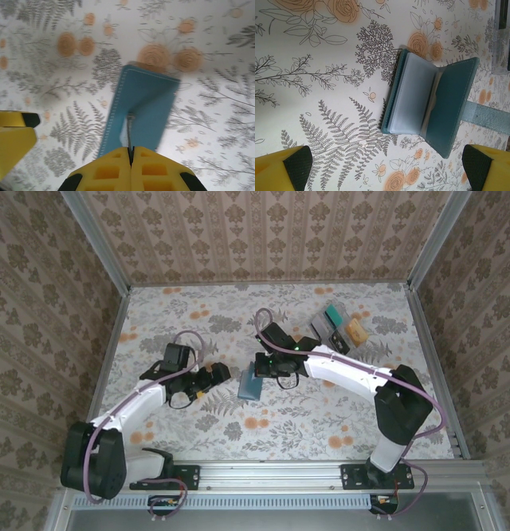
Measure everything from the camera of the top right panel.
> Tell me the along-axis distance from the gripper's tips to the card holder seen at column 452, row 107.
About 75 mm along the axis.
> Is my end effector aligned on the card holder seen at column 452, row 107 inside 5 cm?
no
